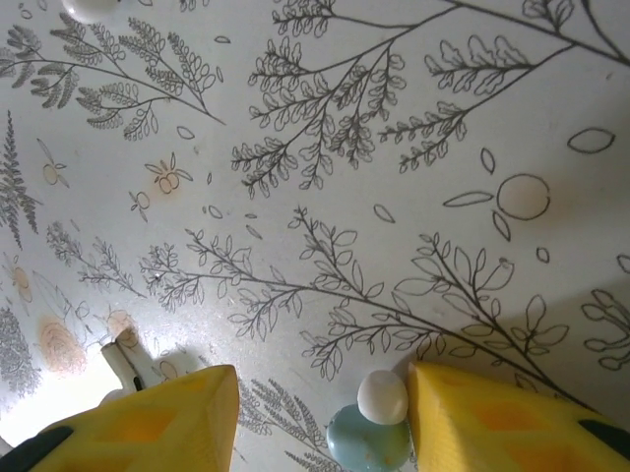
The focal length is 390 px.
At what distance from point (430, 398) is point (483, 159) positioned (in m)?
0.05

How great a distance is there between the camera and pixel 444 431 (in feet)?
0.23

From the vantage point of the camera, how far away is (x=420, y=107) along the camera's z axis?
0.08m

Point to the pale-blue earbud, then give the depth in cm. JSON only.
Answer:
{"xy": [373, 429], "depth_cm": 9.3}

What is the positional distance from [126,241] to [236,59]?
76 millimetres

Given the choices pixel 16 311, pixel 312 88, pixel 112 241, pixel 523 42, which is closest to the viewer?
pixel 523 42

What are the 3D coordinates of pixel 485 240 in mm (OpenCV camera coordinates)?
(34, 1, 77)

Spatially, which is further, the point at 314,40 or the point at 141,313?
the point at 141,313

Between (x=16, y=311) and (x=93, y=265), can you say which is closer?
(x=93, y=265)

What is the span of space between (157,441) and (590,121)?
0.291 feet

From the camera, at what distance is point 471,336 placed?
0.274 ft

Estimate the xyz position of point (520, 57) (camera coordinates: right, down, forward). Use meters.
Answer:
(0.035, -0.031, 0.066)

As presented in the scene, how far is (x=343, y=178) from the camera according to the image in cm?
8.8

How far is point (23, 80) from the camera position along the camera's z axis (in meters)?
0.14

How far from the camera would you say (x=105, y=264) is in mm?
143

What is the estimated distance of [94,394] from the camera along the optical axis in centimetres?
17.6

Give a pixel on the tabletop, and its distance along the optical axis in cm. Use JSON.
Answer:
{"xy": [393, 197], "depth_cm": 8.4}

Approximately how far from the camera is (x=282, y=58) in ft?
0.29

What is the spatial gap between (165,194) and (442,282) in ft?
0.28
